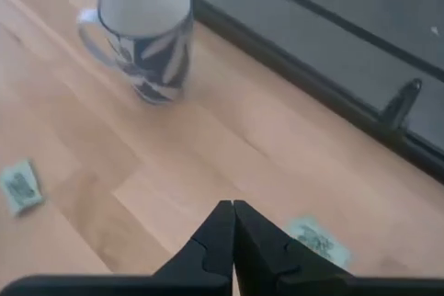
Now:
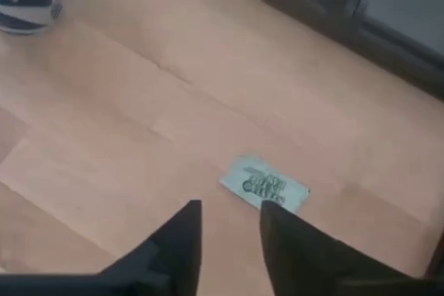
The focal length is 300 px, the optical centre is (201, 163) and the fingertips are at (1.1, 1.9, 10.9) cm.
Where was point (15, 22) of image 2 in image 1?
[156, 95]
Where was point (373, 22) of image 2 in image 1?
[416, 136]
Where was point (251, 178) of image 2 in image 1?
[305, 234]
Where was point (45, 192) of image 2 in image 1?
[146, 211]
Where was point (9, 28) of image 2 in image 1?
[150, 98]
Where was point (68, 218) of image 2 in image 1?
[158, 233]
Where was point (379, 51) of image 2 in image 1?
[418, 157]
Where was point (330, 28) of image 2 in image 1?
[378, 133]
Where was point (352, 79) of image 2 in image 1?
[394, 174]
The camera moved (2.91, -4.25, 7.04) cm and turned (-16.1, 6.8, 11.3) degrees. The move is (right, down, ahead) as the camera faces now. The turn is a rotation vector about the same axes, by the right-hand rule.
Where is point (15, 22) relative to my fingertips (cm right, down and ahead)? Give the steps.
In image 1: (156, 95)
Lens distortion: small
Without the rotation = (156, 95) rotated by (16.1, -6.8, -11.3) degrees = (88, 10)
Parallax in x = 88 - 15 = 73 px
Pixels from centre = 88 - 201 = -113 px
Depth = (focal length * move right - pixels from centre * move ahead) / parallax = (300 * 2.91 - (-113) * 7.04) / 73 = (873 - (-795.52)) / 73 = 1668.52 / 73 = 22.9 cm
Right of the camera ≈ -14.4 cm
Down from the camera ≈ -10.9 cm
From the fingertips = (right, down, depth) - fingertips = (-14.4, -10.9, 22.9) - (1.1, 1.9, 10.9) = (-15.5, -12.8, 12.0) cm
Would closing now pinch that exact spot? no
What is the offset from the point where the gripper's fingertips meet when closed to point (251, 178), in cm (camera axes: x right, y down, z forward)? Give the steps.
In image 1: (305, 234)
Lens distortion: small
Without the rotation = (305, 234) rotated by (16.1, -6.8, -11.3) degrees = (268, 131)
Parallax in y = 131 - 178 = -47 px
Pixels from centre = 131 - 163 = -32 px
Depth = (focal length * move down - pixels from centre * move ahead) / parallax = (300 * (-4.25) - (-32) * 7.04) / (-47) = (-1275 - (-225.28)) / (-47) = -1049.72 / (-47) = 22.3 cm
Right of the camera = (x - centre x) * depth / focal length = (251 - 201) * 22.3 / 300 = 3.7 cm
Down from the camera = (y - centre y) * depth / focal length = (178 - 163) * 22.3 / 300 = 1.1 cm
From the fingertips = (right, down, depth) - fingertips = (3.7, 1.1, 22.3) - (1.1, 1.9, 10.9) = (2.6, -0.8, 11.4) cm
Would closing now pinch that exact spot? no
